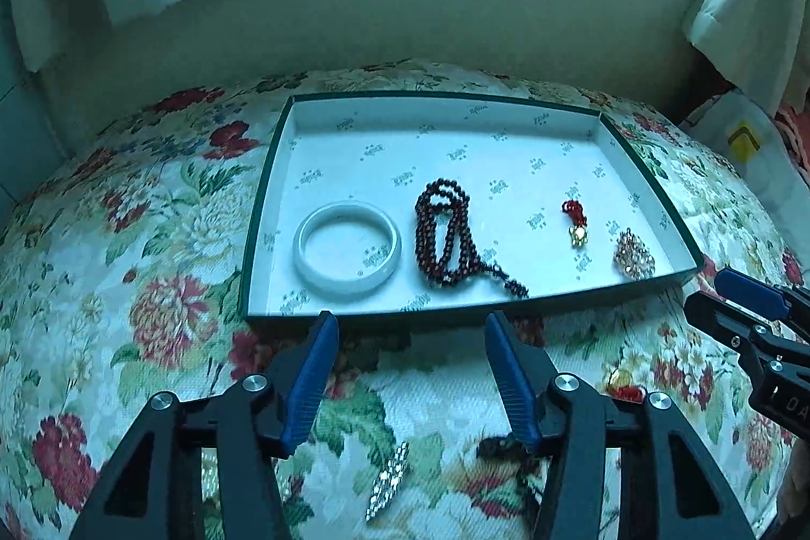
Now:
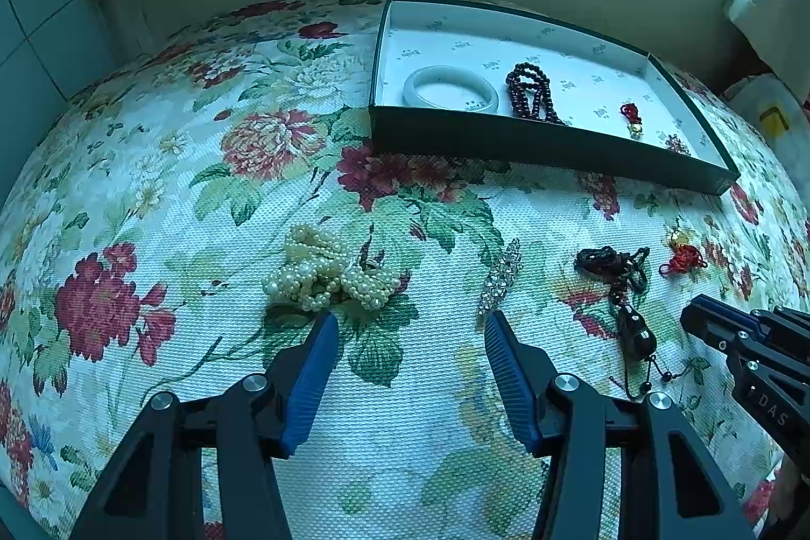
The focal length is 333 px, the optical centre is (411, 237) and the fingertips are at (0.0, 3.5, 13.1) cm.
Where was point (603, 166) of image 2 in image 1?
[529, 311]
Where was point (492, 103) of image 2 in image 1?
[394, 249]
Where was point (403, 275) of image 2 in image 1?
[297, 479]
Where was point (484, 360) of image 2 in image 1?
out of view
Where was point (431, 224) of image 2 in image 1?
[320, 426]
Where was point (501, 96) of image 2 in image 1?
[406, 236]
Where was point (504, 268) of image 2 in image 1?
[395, 468]
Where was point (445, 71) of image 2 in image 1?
[344, 209]
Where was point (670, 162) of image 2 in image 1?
[614, 292]
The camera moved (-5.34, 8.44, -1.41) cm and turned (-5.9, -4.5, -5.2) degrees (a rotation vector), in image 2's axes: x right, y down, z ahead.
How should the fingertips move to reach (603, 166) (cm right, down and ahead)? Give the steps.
Same point in image 1: (529, 311)
Lens distortion: too large to triangulate
Depth ≈ 20.2 cm
Right of the camera ≈ 13.5 cm
Down from the camera ≈ -5.0 cm
From the fingertips = (right, down, depth) − fingertips = (13.5, -5.0, 20.2) − (0.0, 3.5, 13.1) = (13.5, -8.5, 7.1) cm
Between the fingers? no
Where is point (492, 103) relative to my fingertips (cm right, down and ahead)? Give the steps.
Same point in image 1: (394, 249)
Lens distortion: too large to triangulate
Depth ≈ 21.8 cm
Right of the camera ≈ 5.7 cm
Down from the camera ≈ -9.5 cm
From the fingertips = (right, down, depth) − fingertips = (5.7, -9.5, 21.8) − (0.0, 3.5, 13.1) = (5.7, -13.0, 8.7) cm
Between the fingers? no
